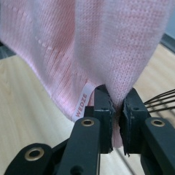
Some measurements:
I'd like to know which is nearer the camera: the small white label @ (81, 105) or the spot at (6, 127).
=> the small white label @ (81, 105)
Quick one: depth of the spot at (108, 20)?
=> 7.9 centimetres
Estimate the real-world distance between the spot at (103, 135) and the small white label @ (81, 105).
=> 7.1 centimetres
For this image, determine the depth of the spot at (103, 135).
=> 7.8 centimetres
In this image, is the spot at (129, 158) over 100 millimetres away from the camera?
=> yes
